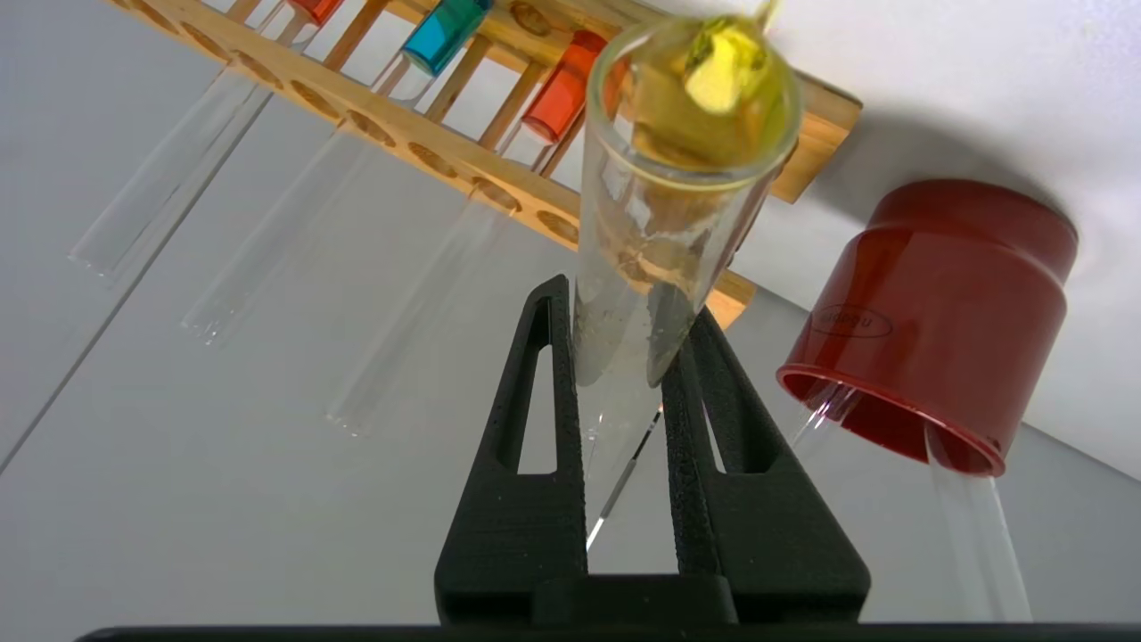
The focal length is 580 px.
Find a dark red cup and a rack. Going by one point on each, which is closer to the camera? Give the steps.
Dark red cup: pixel (929, 333), depth: about 19.2 cm
Rack: pixel (529, 28), depth: about 24.4 cm
Depths: 19.2 < 24.4
Closer to the camera: dark red cup
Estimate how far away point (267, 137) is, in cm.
46.5
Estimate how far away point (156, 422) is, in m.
0.434
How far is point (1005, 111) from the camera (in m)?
0.177
